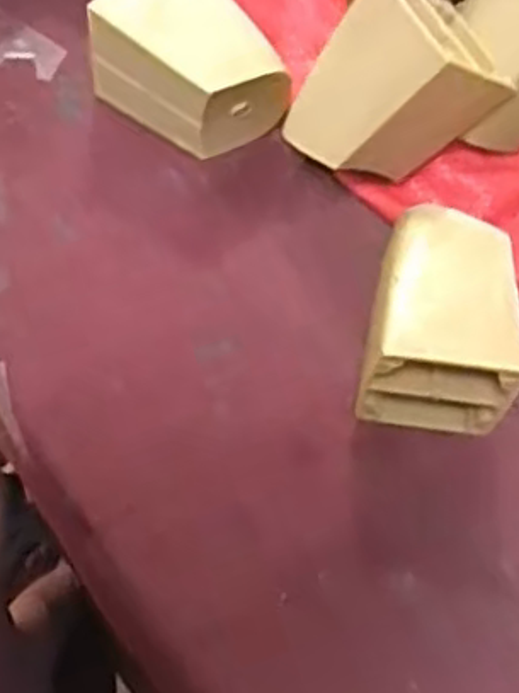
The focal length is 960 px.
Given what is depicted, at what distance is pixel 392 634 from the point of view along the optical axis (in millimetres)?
360

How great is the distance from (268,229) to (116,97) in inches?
3.59

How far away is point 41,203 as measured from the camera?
42.8cm

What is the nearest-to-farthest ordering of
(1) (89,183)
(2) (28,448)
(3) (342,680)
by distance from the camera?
(3) (342,680)
(2) (28,448)
(1) (89,183)

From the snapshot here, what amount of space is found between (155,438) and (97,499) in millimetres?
34

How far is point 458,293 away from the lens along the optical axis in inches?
14.13

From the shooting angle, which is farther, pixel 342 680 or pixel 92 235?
pixel 92 235

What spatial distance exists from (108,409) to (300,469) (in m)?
0.082

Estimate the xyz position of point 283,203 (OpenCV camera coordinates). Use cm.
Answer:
(1.0, -6.4, 44.0)

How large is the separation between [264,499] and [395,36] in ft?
0.600

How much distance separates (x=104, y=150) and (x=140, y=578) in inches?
7.73

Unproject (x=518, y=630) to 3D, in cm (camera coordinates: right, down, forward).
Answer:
(9.7, 10.7, 36.2)

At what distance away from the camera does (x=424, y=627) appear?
362mm

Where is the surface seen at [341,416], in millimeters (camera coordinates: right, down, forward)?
(33, 29, 395)

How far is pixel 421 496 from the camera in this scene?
38.5 cm

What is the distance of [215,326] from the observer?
0.411 metres

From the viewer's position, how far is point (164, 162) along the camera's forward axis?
0.442 m

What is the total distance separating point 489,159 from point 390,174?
5.2 centimetres

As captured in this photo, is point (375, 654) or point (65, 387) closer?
point (375, 654)

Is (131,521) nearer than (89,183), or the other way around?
(131,521)

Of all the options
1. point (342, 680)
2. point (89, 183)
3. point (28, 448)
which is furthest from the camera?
point (89, 183)

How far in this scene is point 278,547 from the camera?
1.218 feet

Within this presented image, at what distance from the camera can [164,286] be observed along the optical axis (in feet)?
1.368
